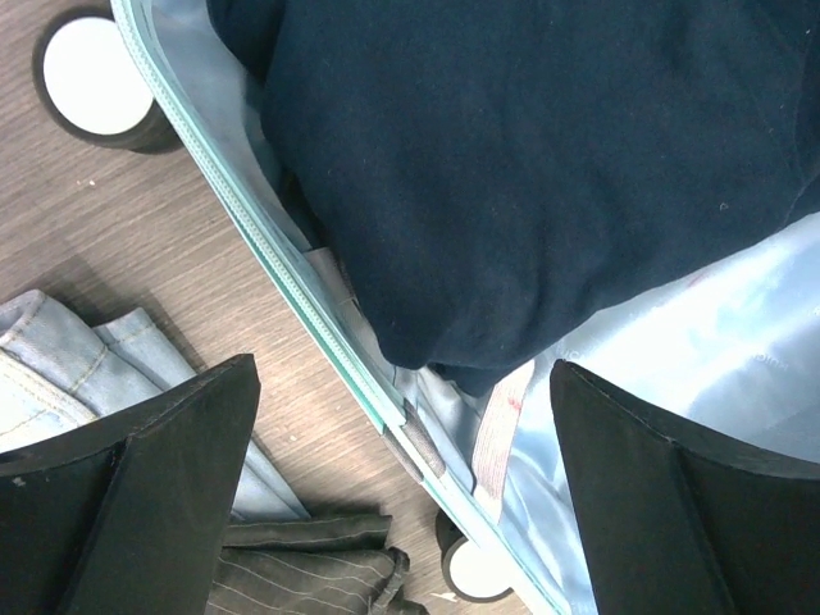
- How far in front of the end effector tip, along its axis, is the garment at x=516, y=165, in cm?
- 9.4 centimeters
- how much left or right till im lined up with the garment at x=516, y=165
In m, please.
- 0.045 meters right
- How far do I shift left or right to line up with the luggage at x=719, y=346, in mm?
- 211 millimeters right
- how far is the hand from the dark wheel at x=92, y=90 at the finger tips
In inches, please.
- 6.9 inches
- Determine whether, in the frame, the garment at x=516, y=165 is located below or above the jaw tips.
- above
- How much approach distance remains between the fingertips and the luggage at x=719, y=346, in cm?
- 11.4 centimeters
